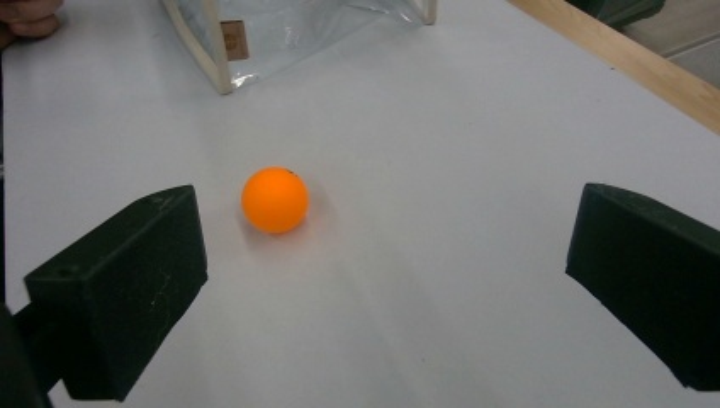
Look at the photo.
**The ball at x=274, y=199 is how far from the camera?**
Close to 209 millimeters.

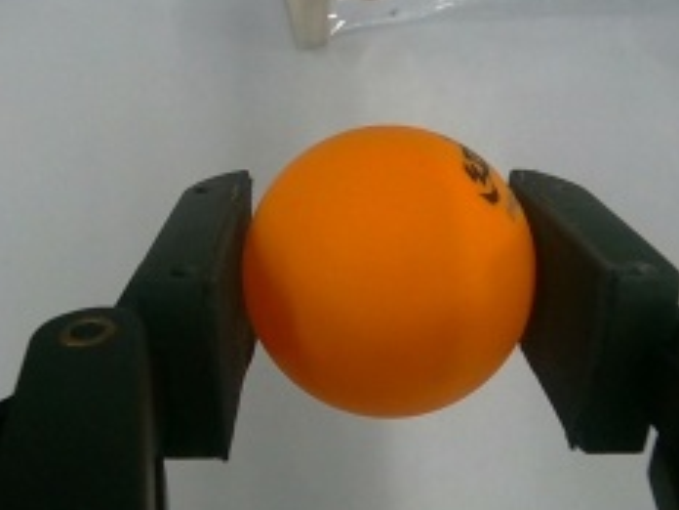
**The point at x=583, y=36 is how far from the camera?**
Close to 220 millimeters.

